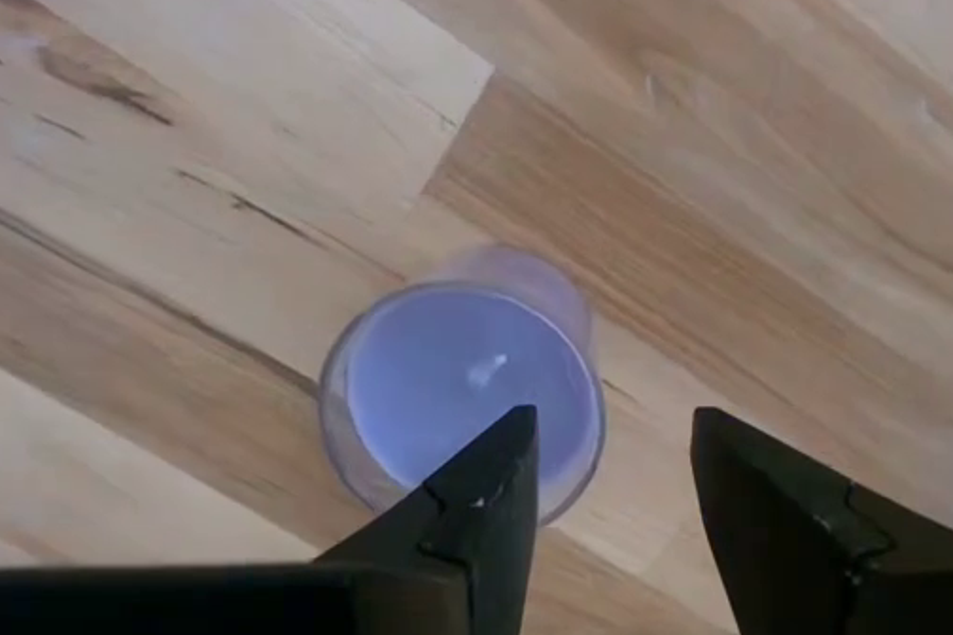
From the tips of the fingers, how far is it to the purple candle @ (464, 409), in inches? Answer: The gap is 1.4 in.
